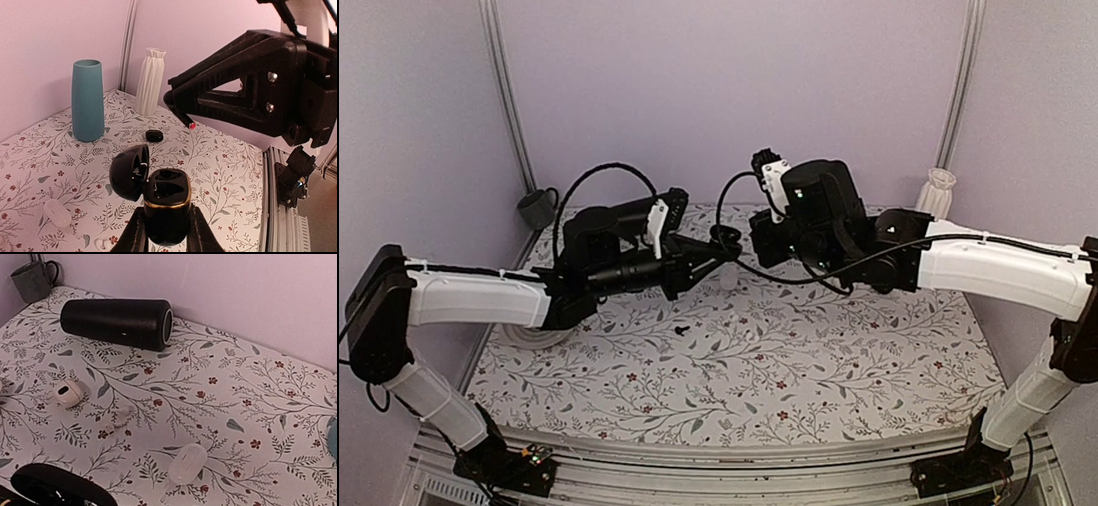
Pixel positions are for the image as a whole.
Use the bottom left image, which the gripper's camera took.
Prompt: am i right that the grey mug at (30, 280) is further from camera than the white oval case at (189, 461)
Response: yep

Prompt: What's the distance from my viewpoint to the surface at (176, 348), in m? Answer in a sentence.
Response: I'd estimate 0.581 m.

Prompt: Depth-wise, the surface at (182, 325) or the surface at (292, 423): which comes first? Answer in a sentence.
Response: The surface at (292, 423) sits closer.

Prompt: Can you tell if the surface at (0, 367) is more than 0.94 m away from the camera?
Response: nope

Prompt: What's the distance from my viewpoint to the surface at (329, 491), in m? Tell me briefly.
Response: Estimated at 0.379 m.

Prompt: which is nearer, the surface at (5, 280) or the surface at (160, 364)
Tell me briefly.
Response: The surface at (160, 364), I think.

